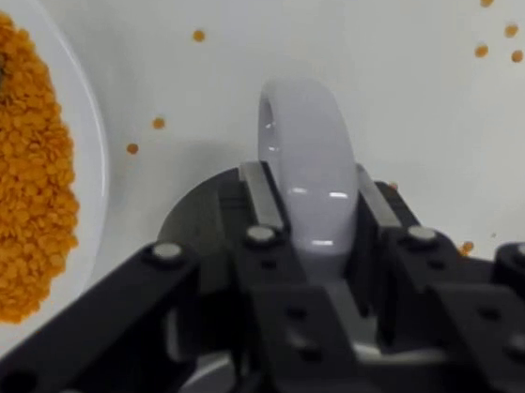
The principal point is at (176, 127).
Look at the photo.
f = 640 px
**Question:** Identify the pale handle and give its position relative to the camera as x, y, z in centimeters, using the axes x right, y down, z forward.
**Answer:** [3.3, 0.3, 15.4]

